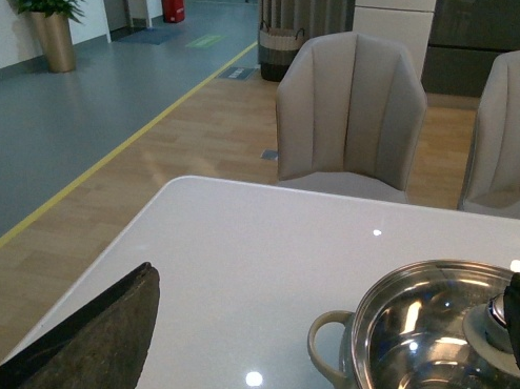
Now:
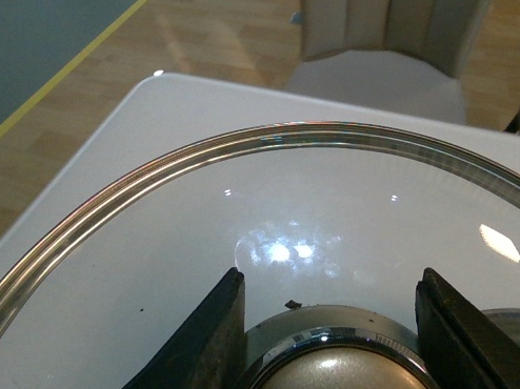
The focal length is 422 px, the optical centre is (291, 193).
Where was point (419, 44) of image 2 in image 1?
[371, 166]
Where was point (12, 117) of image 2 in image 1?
[2, 238]
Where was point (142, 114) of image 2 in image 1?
[173, 202]
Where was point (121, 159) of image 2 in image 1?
[160, 231]
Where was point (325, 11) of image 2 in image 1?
[297, 141]
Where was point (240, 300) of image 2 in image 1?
on the gripper
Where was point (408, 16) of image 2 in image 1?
[361, 145]
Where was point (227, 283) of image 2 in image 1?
on the gripper
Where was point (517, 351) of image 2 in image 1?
on the gripper
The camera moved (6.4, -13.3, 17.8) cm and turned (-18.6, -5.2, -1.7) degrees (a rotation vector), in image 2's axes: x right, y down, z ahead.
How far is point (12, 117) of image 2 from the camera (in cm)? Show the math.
Match in image 1: (2, 238)
Lens distortion: small
Corrected for the turn = (2, 238) rotated by (18.6, 5.2, 1.7) degrees = (51, 93)
Shift in x = 51 − 12 = 39 px
Pixels from centre = 51 − 291 = -240 px
Depth = (focal length × move right − pixels from centre × move ahead) / shift = (422 × 6.4 − (-240) × 17.8) / 39 = (2700.8 − (-4272)) / 39 = 6972.8 / 39 = 178.8 cm
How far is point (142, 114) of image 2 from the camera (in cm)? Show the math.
Match in image 1: (173, 202)
Lens distortion: small
Corrected for the turn = (173, 202) rotated by (18.6, 5.2, 1.7) degrees = (211, 59)
Shift in x = 211 − 142 = 69 px
Pixels from centre = 211 − 291 = -80 px
Depth = (focal length × move right − pixels from centre × move ahead) / shift = (422 × 6.4 − (-80) × 17.8) / 69 = (2700.8 − (-1424)) / 69 = 4124.8 / 69 = 59.8 cm
